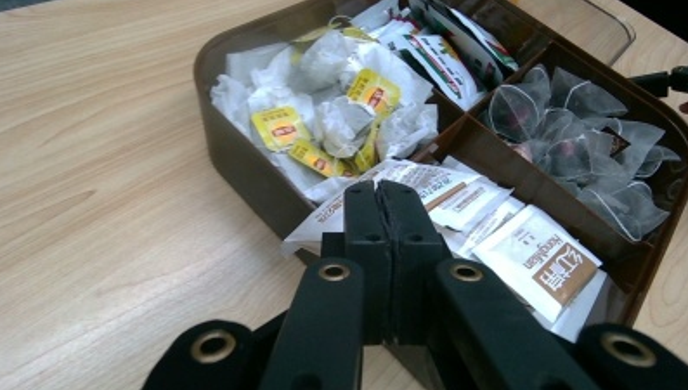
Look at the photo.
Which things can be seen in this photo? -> A black gripper, a brown divided box, paper packets, yellow-tagged bags and mesh bags on a wooden surface.
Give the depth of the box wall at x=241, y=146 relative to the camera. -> 18.7 cm.
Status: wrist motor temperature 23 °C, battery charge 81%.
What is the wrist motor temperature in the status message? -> The wrist motor temperature is 23 °C.
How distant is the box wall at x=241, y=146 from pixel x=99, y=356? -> 11.9 cm.
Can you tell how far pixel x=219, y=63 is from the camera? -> 22.1 cm.
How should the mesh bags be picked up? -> Gently, without tearing the mesh
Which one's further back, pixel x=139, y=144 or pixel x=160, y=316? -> Pixel x=139, y=144.
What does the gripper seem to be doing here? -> Reaching for a packet
